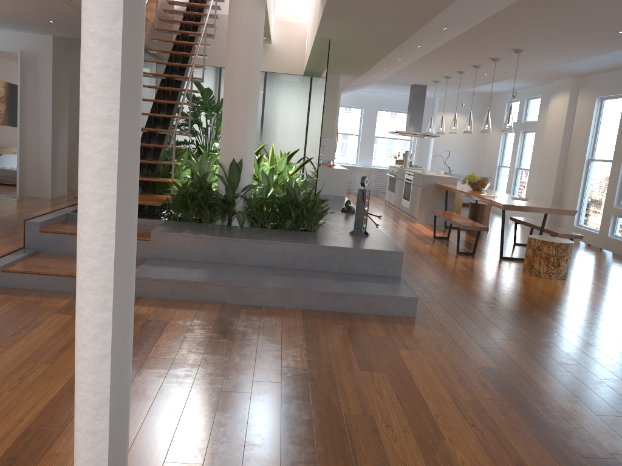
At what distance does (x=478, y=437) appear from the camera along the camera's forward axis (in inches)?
93.5

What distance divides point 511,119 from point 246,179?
3.59 meters

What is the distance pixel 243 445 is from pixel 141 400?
0.57 metres

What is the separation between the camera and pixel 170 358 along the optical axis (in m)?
2.89

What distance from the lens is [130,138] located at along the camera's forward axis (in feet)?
3.40

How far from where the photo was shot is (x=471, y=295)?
4778 mm

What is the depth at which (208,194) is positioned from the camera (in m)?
4.90

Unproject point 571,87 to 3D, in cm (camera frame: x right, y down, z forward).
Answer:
(449, -252, 929)

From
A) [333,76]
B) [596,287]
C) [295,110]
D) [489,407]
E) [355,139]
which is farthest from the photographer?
[355,139]

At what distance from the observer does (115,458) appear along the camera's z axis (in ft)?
3.78

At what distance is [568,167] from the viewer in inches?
369

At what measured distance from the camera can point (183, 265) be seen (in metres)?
4.26

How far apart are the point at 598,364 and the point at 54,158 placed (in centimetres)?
761

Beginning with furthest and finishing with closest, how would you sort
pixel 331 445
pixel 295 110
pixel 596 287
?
pixel 295 110, pixel 596 287, pixel 331 445

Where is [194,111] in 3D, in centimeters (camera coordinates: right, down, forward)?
(-176, -183, 813)

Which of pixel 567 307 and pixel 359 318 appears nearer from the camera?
pixel 359 318

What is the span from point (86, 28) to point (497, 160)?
1261 cm

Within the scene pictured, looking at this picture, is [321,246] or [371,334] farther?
[321,246]

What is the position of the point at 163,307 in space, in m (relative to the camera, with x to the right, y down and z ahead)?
(-1.01, 0.51, 3.69)

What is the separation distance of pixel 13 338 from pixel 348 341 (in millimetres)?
1914

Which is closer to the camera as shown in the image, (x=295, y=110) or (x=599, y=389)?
(x=599, y=389)

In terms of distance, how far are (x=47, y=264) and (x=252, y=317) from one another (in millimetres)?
1629

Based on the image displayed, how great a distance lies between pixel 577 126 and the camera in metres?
9.22
